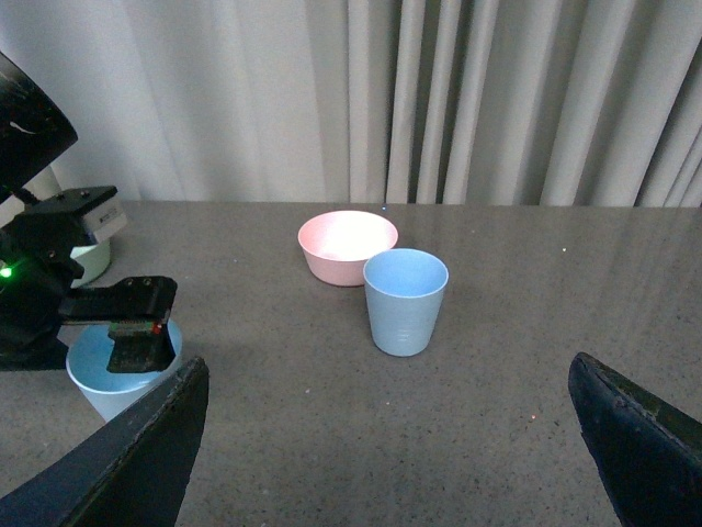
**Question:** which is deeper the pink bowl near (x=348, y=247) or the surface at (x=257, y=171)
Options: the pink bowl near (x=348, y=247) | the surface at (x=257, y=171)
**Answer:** the surface at (x=257, y=171)

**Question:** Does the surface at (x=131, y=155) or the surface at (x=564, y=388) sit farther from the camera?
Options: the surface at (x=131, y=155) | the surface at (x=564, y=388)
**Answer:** the surface at (x=131, y=155)

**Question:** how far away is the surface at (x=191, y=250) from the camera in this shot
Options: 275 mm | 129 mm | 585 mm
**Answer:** 585 mm

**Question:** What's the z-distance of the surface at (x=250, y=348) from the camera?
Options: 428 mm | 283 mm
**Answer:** 428 mm

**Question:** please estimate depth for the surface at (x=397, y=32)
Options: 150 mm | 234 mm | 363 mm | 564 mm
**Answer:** 564 mm

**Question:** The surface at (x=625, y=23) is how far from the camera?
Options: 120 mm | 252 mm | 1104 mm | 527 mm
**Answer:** 527 mm

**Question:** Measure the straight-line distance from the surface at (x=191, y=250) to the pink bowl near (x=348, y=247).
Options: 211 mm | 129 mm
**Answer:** 211 mm

